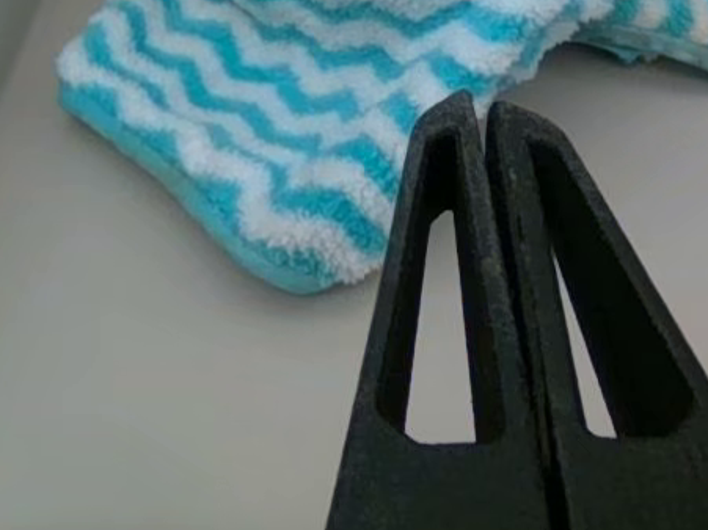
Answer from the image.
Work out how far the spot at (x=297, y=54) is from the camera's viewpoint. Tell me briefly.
11.9 inches from the camera.
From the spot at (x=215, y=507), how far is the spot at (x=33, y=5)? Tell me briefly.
About 8.2 inches.
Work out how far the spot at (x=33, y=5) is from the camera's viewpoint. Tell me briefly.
Depth: 14.3 inches.
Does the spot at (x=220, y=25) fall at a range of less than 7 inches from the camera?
No
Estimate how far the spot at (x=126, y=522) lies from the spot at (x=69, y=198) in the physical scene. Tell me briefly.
My estimate is 4.3 inches.
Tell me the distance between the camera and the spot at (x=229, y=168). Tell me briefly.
Roughly 11.1 inches.
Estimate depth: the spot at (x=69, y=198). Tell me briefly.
Around 12.2 inches.
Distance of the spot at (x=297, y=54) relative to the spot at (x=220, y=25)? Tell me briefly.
About 1.4 inches apart.
